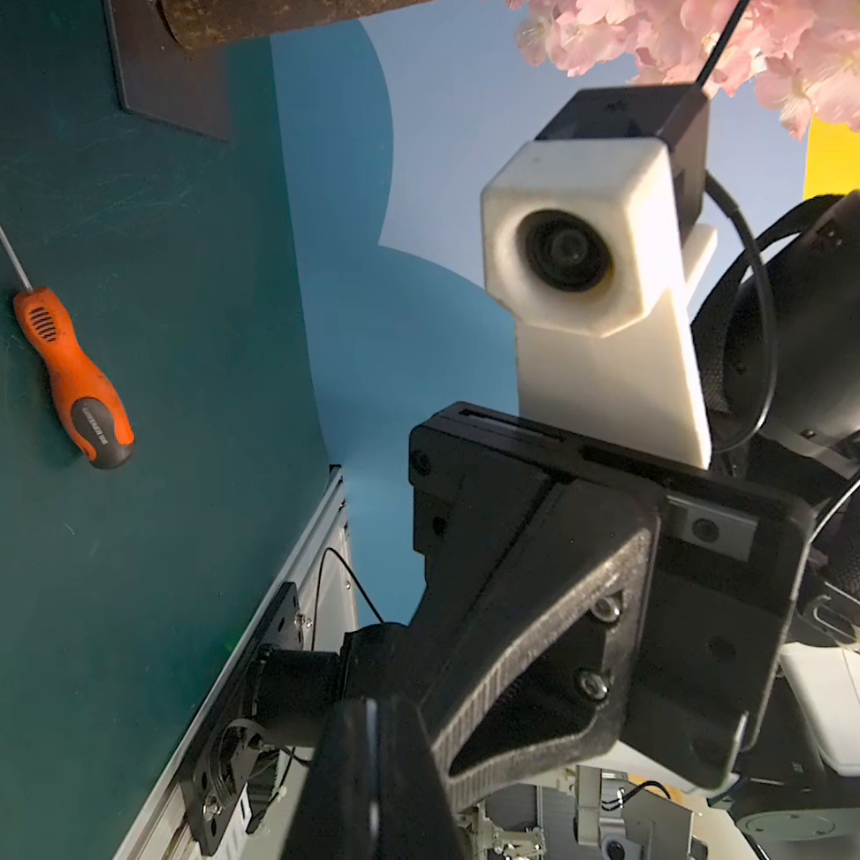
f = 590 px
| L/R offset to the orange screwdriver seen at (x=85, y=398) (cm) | 13 to the left |
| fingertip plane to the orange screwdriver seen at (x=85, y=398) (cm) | 16 |
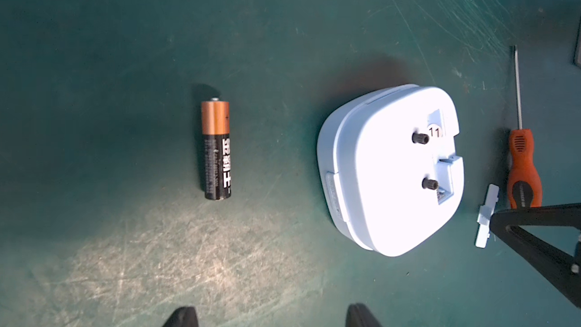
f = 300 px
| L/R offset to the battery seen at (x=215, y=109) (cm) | 3 to the left |
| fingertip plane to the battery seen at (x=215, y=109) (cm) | 8 |
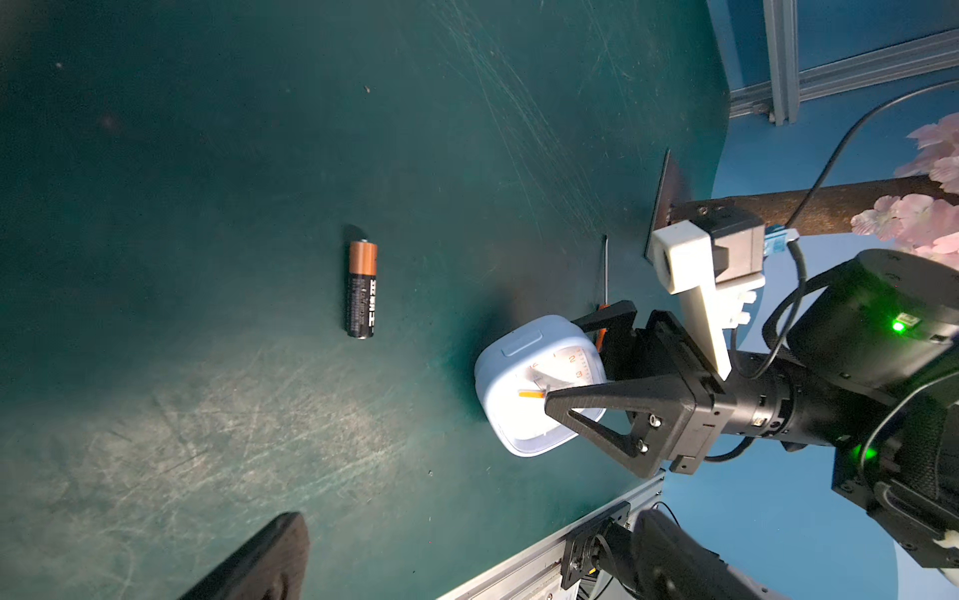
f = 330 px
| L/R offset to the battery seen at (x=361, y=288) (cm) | 6 to the left |
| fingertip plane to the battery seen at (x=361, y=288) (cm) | 11 |
